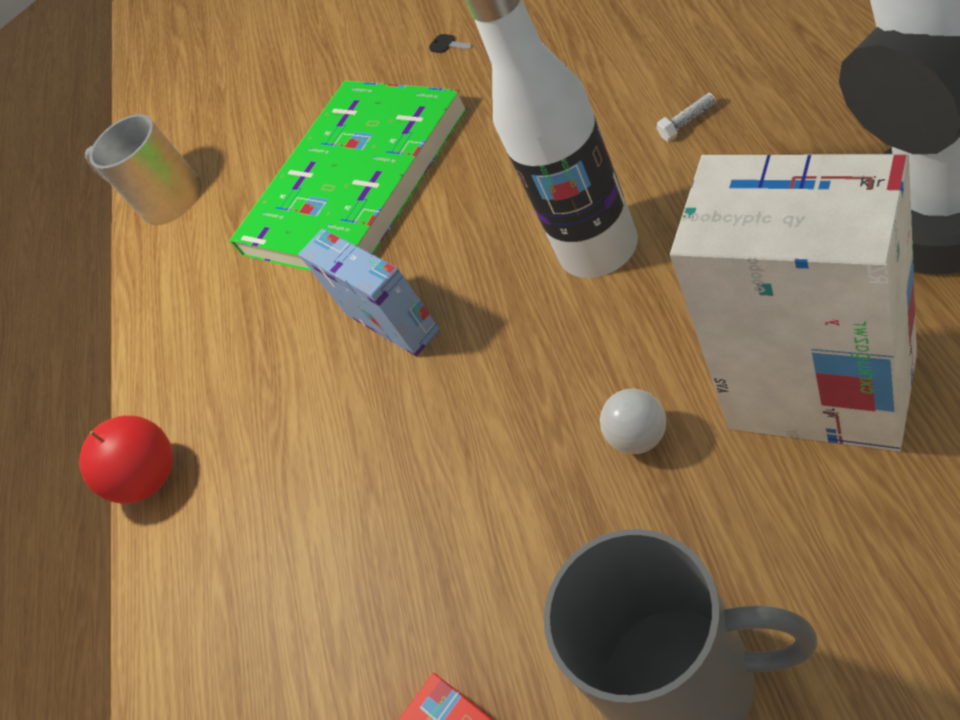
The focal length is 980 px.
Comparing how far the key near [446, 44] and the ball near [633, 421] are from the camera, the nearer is the ball.
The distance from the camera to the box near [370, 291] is 665 mm.
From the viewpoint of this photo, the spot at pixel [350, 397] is 722 mm away.
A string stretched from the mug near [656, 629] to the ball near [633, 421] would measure 119 mm.
